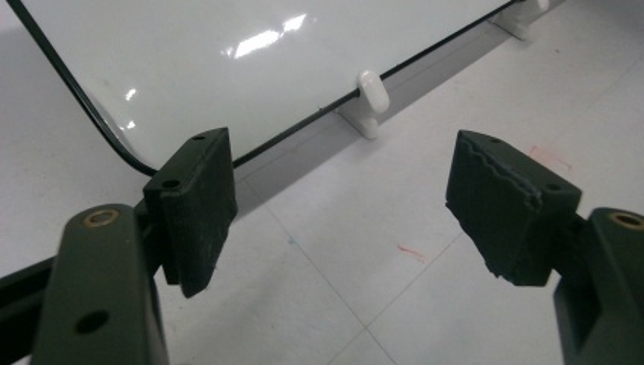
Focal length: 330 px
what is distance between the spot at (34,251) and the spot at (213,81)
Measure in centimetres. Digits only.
10.9
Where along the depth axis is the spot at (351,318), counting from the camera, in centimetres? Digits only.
14.1
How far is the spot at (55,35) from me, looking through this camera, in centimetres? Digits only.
10.8
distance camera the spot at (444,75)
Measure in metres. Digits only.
0.228
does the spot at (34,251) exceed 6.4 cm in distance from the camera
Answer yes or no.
yes
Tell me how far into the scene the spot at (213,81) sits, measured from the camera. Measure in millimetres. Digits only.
133
